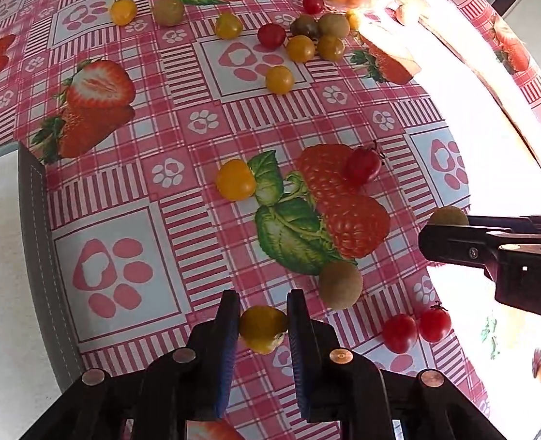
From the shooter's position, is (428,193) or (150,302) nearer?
(150,302)

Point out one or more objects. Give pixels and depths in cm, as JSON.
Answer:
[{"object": "dark red tomato", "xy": [363, 165], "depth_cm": 17.0}, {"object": "strawberry-print tablecloth", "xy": [183, 123], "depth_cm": 17.3}, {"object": "yellow tomato", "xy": [261, 328], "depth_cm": 11.2}]

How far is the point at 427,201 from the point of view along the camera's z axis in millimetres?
189

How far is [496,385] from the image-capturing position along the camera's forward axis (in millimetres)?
161

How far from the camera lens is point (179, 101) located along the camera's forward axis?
0.18m

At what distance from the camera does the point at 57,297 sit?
12.3 cm

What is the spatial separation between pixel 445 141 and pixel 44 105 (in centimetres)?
31.4

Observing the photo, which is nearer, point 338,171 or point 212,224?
point 212,224

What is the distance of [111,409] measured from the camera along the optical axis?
0.194 feet

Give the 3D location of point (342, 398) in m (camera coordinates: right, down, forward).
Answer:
(0.019, 0.047, 0.068)

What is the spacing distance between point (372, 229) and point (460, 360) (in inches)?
4.62

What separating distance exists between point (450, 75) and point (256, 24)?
200mm

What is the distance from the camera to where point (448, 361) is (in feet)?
0.53

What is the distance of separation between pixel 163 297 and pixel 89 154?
0.10 m

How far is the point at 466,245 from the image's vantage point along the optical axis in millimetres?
112

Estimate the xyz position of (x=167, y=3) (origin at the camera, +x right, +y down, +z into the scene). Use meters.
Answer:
(-0.079, -0.169, 0.178)

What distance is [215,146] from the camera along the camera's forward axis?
173 mm

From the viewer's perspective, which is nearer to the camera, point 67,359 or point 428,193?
point 67,359
